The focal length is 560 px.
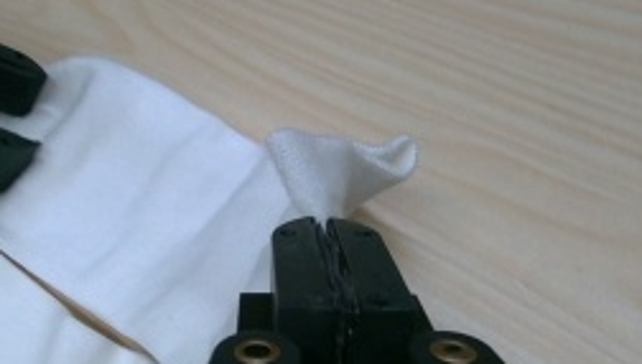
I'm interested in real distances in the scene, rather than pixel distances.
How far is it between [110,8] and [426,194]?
167 mm

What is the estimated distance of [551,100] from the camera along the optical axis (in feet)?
0.68

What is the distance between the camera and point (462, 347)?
0.241 ft

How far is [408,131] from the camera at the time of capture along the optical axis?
0.657 feet

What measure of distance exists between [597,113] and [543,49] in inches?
1.39

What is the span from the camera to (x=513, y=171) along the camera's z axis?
0.19 metres

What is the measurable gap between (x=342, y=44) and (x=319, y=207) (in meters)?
0.11

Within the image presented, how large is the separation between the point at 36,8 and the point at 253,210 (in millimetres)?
163

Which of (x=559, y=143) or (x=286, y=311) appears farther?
(x=559, y=143)

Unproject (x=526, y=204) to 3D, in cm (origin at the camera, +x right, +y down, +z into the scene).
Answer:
(6.4, 0.8, 18.0)

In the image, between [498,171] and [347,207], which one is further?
[498,171]

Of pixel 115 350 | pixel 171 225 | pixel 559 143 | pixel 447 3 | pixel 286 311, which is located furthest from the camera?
pixel 447 3

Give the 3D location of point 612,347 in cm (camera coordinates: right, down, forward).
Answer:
(7.8, 4.4, 15.1)

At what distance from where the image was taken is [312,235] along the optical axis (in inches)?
4.19

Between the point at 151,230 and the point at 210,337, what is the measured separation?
0.154 ft

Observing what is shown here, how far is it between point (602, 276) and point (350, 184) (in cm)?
7.8

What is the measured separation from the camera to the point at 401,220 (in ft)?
0.58

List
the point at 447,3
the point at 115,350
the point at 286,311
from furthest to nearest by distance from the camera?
the point at 447,3 → the point at 115,350 → the point at 286,311

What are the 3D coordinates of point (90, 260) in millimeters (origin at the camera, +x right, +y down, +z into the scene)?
(-72, 25, 166)

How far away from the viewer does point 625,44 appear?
0.22m

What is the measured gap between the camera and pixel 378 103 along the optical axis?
20.9 cm

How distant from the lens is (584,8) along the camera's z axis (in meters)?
0.24

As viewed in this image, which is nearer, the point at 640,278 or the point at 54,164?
the point at 640,278
